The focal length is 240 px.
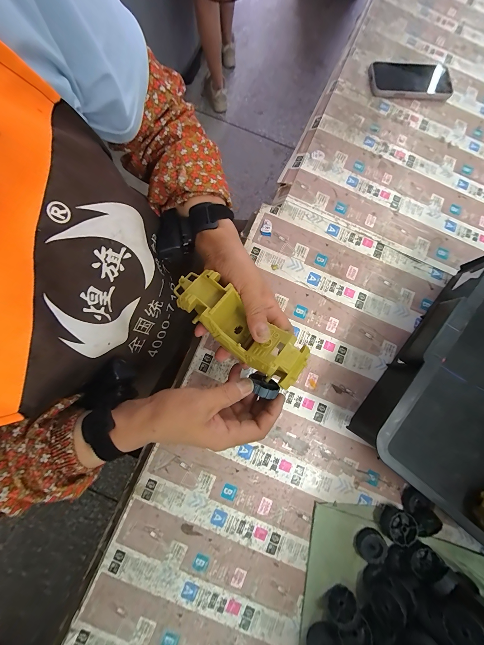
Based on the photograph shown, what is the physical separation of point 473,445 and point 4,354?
0.594 metres

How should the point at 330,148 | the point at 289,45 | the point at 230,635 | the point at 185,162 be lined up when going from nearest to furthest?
1. the point at 185,162
2. the point at 230,635
3. the point at 330,148
4. the point at 289,45

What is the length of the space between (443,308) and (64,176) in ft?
1.381

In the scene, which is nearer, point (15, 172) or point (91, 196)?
point (15, 172)

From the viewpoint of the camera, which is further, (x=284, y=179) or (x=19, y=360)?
(x=284, y=179)

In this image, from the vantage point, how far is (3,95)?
0.151 m

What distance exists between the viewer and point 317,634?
31.1 centimetres

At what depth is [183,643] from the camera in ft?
1.019

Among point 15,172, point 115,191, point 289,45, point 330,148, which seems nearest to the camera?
point 15,172

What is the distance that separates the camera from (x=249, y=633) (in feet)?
1.051

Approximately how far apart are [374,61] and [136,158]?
1.791 ft

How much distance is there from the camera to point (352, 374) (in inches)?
14.91

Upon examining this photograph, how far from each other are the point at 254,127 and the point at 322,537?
165.5 centimetres

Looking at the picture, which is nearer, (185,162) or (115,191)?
(115,191)

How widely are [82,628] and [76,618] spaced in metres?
0.013

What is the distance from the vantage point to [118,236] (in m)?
0.232

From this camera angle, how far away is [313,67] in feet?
4.702

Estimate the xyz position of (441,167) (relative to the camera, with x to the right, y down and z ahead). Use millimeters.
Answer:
(376, -291, 454)

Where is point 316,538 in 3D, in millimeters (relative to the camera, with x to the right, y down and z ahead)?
(105, 303, 339)

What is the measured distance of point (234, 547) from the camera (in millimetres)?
335

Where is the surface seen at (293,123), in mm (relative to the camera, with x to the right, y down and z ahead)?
(280, -1080, 1310)

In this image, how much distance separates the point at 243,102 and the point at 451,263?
1.460m

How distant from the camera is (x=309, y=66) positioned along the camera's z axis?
1428mm
